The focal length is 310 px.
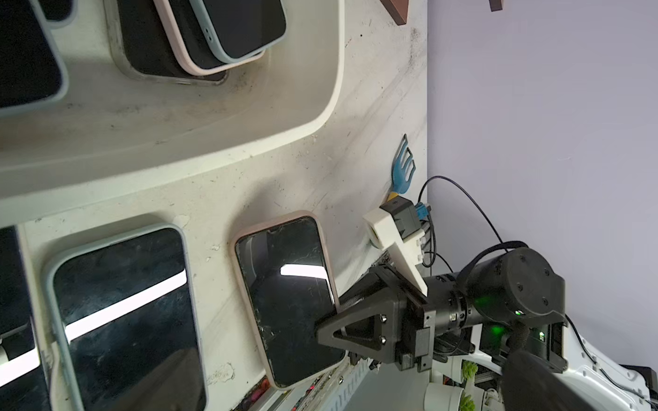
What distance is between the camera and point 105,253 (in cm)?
19.3

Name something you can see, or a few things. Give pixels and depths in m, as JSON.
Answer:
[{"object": "pink-cased phone", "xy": [287, 297], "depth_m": 0.289}]

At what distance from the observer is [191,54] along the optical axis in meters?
0.203

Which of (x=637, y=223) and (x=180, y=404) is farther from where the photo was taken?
(x=637, y=223)

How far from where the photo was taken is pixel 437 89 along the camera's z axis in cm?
67.3

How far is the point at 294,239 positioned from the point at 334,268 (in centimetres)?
15.3

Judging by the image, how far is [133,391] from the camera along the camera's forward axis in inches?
3.10

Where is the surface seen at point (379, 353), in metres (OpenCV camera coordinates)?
(0.051, 0.134, 0.308)

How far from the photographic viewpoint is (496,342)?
1.082 feet

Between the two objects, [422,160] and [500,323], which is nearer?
[500,323]

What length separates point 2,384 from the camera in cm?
16.6

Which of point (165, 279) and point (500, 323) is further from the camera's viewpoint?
point (500, 323)

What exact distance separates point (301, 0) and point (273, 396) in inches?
14.08

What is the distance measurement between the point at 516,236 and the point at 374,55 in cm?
48.5

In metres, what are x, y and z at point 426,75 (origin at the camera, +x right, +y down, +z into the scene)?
(0.219, -0.272, 0.671)

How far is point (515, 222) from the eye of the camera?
655mm

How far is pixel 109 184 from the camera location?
0.129m

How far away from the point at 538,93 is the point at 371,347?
1.816ft
